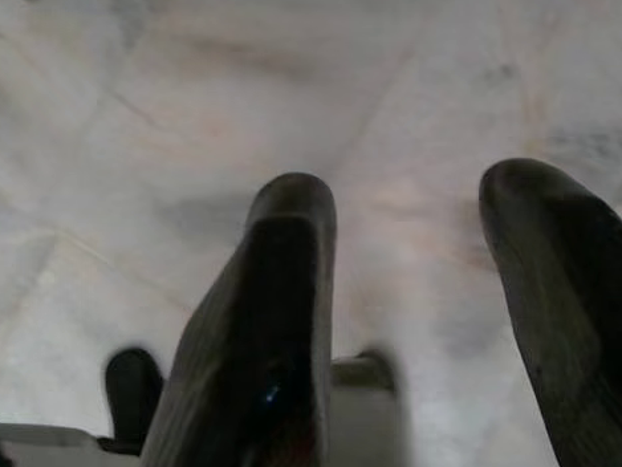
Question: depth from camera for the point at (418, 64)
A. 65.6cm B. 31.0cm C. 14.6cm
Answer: A

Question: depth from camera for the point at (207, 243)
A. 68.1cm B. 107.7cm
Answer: A

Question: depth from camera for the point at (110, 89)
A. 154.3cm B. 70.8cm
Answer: B

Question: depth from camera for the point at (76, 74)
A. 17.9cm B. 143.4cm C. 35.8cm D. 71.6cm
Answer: D

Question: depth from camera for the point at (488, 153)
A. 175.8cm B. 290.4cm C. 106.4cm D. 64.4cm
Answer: D

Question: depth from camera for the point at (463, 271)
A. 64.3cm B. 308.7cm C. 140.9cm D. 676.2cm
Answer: A

